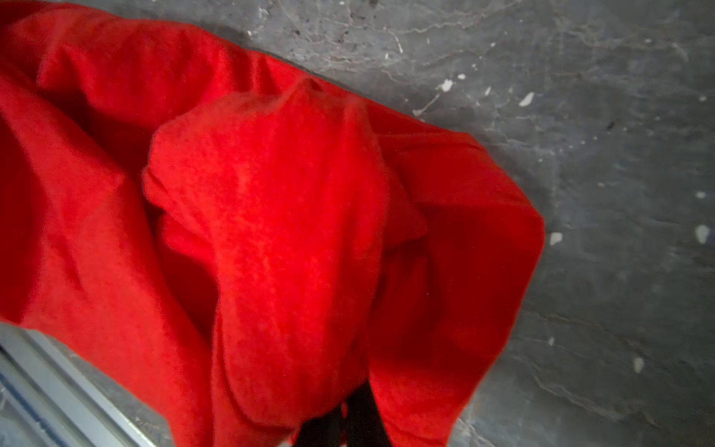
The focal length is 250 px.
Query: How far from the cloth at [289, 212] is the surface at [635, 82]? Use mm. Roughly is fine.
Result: The cloth at [289, 212] lies at a distance from the surface at [635, 82] of about 153 millimeters.
